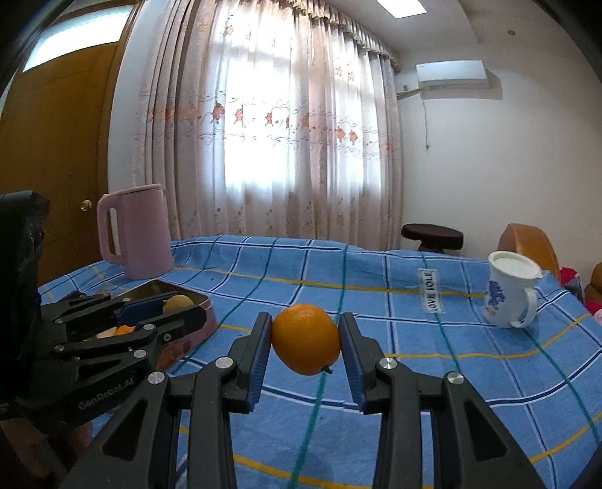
depth of the spot at 225,123
Give it in centimeters. A rough figure will do. Looks like 104 cm.
Tell me the distance from the camera to the spot at 371,293. Give it in centimeters. A rough figure will do. Close to 37 cm.
Measured from the camera, is the spot at 367,219 farther than the spot at 220,82? Return a boolean. true
How far do you reckon the spot at 225,123 is from the spot at 371,293 (centimeters)? A rough figure will do. ~116 cm
Not the pixel distance, the real one: how far is the spot at 239,356 from the spot at 319,237 (centimeters)? A rough figure will do. About 157 cm.
How far away from the viewer does the spot at 239,356 sit (centimeters)? A rough figure will do. The spot at 239,356 sits about 8 cm away.
